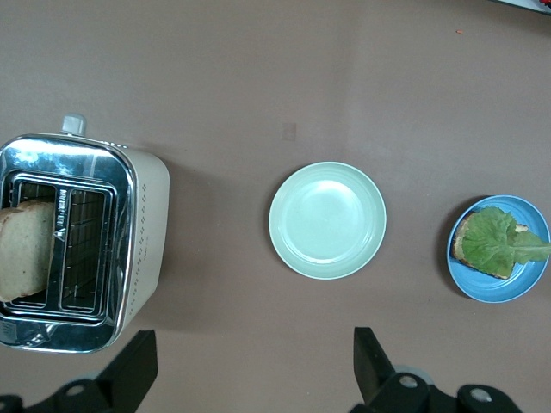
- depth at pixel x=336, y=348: 60.7 centimetres
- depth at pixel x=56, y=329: 37.8 centimetres
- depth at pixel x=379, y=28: 55.7 centimetres
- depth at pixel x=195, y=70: 53.6 centimetres
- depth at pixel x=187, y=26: 52.8 centimetres
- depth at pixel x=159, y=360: 57.9 centimetres
